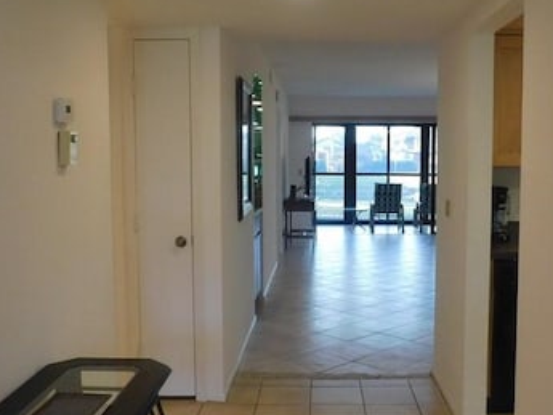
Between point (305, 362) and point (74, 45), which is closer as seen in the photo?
point (74, 45)

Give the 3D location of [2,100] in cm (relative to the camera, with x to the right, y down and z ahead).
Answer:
(-71, -28, 177)

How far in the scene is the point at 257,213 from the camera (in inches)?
227

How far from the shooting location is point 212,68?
142 inches

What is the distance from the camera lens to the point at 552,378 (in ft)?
6.51

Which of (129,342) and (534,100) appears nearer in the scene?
(534,100)

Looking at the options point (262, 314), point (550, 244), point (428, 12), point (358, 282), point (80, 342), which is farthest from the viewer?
point (358, 282)

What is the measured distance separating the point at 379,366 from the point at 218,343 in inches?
47.6

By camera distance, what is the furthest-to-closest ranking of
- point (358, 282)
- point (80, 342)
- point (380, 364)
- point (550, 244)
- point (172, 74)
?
1. point (358, 282)
2. point (380, 364)
3. point (172, 74)
4. point (80, 342)
5. point (550, 244)

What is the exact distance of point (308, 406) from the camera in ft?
12.1

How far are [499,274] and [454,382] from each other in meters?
0.66

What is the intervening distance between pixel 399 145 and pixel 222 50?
8.38m

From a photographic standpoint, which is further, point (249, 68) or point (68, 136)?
point (249, 68)

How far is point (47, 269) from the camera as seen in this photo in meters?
2.07

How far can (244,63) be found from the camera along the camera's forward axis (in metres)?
4.55

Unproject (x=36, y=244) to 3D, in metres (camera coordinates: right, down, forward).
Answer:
(-0.70, 0.11, 1.99)

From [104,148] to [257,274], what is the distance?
342 centimetres

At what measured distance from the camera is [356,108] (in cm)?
1076

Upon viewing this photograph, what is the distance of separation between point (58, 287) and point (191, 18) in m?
1.70

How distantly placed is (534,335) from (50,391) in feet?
5.03

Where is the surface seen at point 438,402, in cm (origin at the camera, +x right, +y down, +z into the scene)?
(93, 112, 369)

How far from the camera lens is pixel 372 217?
37.5ft

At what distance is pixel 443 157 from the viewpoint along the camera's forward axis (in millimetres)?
3818
